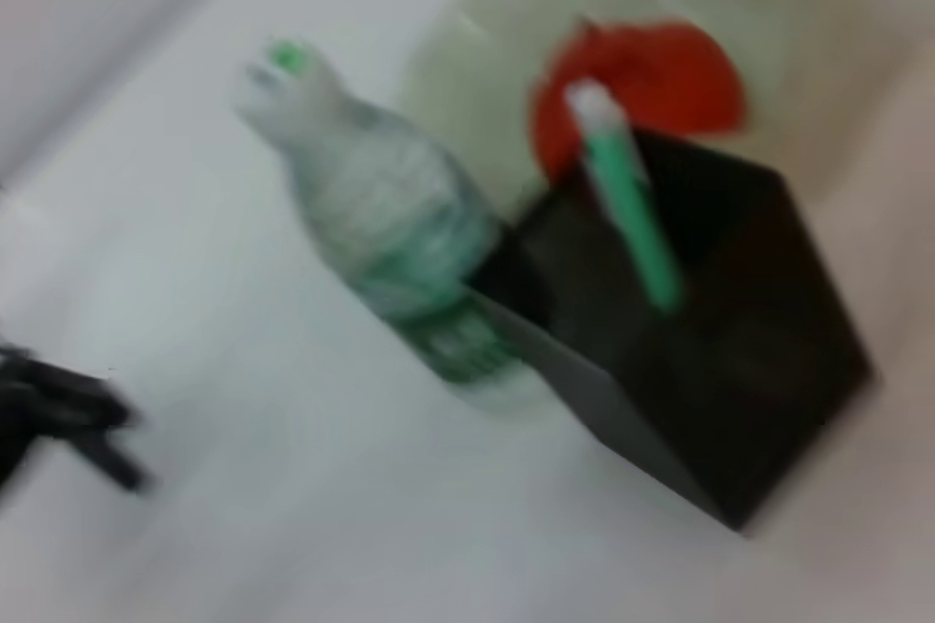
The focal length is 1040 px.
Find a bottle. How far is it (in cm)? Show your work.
Position in the image: (393, 214)
Edge pixels: (331, 265), (447, 155)
Span in pixels = sqrt((447 - 331)**2 + (265 - 155)**2) = 160 px
Actual span ~ 5.7 cm
Depth = focal length * actual span / span in pixels = 1040 * 5.7 / 160 = 37.0 cm
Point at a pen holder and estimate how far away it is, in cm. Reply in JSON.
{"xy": [712, 394], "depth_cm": 29.7}
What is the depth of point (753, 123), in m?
0.445
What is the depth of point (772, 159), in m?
0.426
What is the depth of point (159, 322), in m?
0.621
